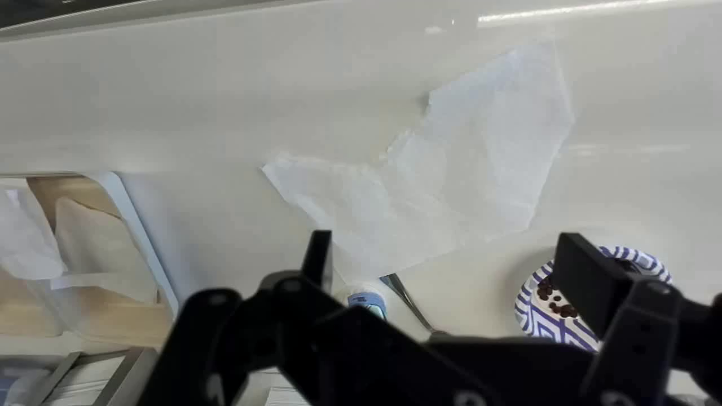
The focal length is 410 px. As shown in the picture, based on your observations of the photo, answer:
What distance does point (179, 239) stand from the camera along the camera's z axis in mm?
470

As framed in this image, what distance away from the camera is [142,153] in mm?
414

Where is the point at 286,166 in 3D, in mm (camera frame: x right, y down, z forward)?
(-76, -37, 405)

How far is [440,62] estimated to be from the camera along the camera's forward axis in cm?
34.0

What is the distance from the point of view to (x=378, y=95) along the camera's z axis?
359mm

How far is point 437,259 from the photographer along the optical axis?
1.476 feet

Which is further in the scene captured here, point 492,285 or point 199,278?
point 199,278

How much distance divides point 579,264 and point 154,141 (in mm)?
391

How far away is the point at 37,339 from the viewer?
1.961 feet

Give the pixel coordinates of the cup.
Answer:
(366, 299)

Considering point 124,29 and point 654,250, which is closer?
point 124,29

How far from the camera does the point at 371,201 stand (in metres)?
0.417

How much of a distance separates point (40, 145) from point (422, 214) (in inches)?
15.49

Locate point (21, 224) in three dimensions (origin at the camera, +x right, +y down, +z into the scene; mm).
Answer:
(-384, 23, 464)

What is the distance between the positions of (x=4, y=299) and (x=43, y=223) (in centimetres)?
17.8

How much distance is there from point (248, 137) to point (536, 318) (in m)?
0.349

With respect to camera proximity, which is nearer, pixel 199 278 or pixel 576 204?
pixel 576 204

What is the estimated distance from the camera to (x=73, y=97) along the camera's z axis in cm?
38.9
